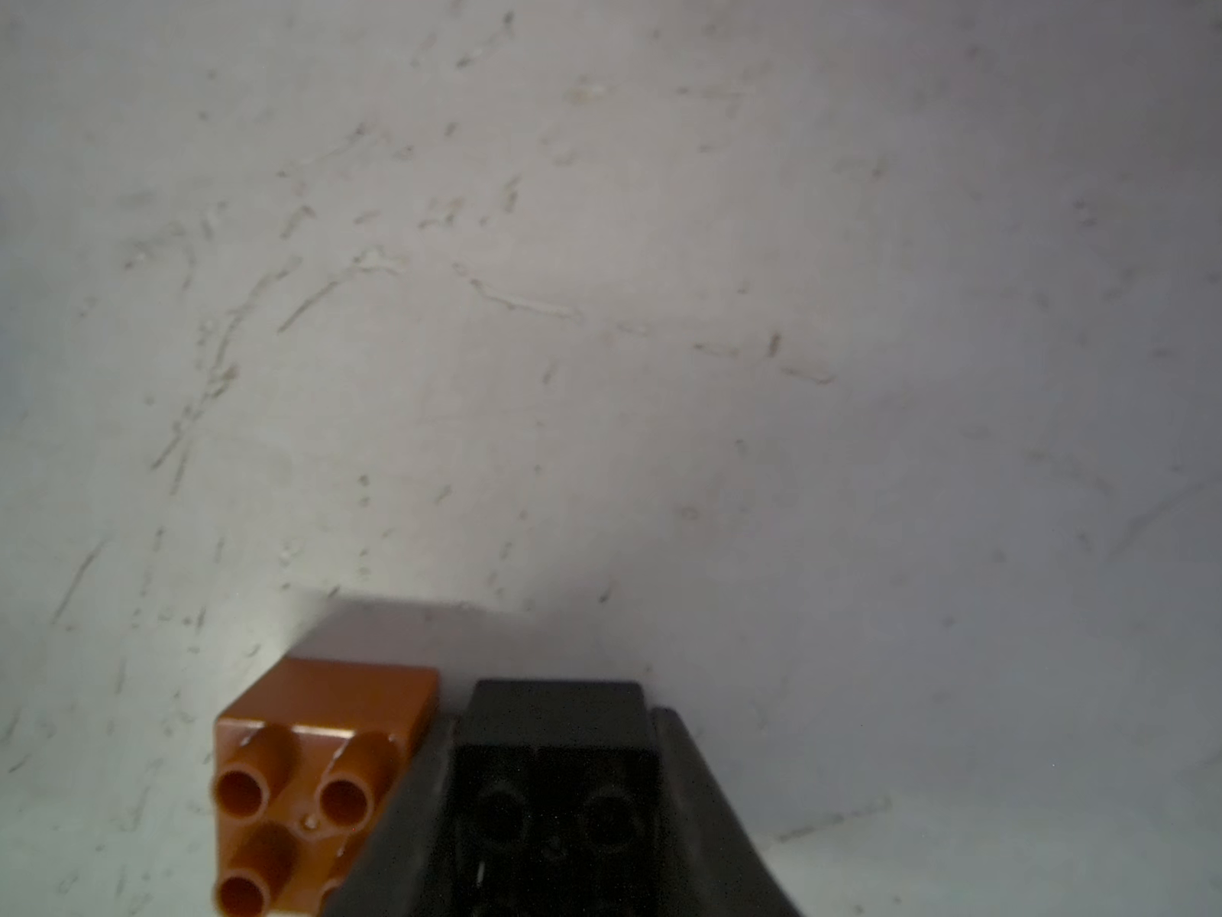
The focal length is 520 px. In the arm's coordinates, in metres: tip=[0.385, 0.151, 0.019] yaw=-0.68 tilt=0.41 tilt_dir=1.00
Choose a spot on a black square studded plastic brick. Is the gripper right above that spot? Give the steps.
Black square studded plastic brick: pixel (557, 755)
Spot straight below the gripper: (554, 742)
Gap right in the picture ~ 0.001 m
Gap up in the picture ~ 0.007 m, after correcting for the viewing angle (in raw pixels, the point is below the landing spot)
Picture right, in the arm's axes = (cos(yaw), sin(yaw)) = (cos(-0.68), sin(-0.68)) = (0.778, -0.629)
Picture up, in the arm's axes = (-sin(yaw), cos(yaw)) = (0.629, 0.778)
Move = gap right * picture right + gap up * picture up = 0.001 * (0.778, -0.629) + 0.007 * (0.629, 0.778) = (0.005, 0.005) m
Goal = tip + move = (0.385, 0.151) + (0.005, 0.005) = (0.390, 0.156) m
Length of the move = sqrt(0.005**2 + 0.005**2) = 0.007 m
Lined up (within 0.02 m)? 0.007 < 0.02, so yes
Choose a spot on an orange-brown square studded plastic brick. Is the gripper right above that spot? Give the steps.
Orange-brown square studded plastic brick: pixel (321, 738)
Spot straight below the gripper: (554, 742)
Gap right in the picture ~ -0.037 m
Gap up in the picture ~ 0.007 m
Picture right, in the arm's axes = (cos(yaw), sin(yaw)) = (cos(-0.68), sin(-0.68)) = (0.778, -0.629)
Picture up, in the arm's axes = (-sin(yaw), cos(yaw)) = (0.629, 0.778)
Move = gap right * picture right + gap up * picture up = -0.037 * (0.778, -0.629) + 0.007 * (0.629, 0.778) = (-0.024, 0.029) m
Goal = tip + move = (0.385, 0.151) + (-0.024, 0.029) = (0.361, 0.180) m
Length of the move = sqrt((-0.024)**2 + 0.029**2) = 0.038 m
Lined up (within 0.02 m)? 0.038 >= 0.02, so no
